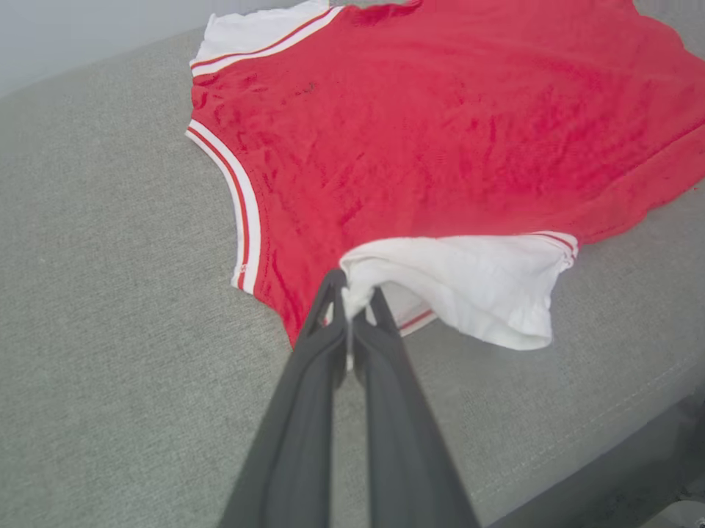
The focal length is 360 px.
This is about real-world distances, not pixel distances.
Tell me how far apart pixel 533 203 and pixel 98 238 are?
30.8cm

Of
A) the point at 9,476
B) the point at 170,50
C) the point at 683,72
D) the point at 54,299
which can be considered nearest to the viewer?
the point at 9,476

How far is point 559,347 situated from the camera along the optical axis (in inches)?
8.58

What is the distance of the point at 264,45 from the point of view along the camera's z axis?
0.342 metres

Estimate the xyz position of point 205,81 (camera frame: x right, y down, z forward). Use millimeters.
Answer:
(-132, -166, 321)

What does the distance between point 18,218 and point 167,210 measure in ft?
0.399

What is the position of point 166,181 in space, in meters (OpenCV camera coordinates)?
(-0.141, -0.063, 0.275)

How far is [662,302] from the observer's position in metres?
0.228

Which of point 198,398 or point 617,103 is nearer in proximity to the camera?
point 198,398

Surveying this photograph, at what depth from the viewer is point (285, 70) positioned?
32.4 cm

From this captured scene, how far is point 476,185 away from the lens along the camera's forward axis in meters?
0.252

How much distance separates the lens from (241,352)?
0.218 meters

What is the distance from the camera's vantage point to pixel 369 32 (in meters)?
0.338

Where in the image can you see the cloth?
[475, 281]

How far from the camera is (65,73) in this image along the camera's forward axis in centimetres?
36.9

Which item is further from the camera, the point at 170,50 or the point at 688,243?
the point at 170,50

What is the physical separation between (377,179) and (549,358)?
0.533 feet

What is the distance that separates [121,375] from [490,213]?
254 mm
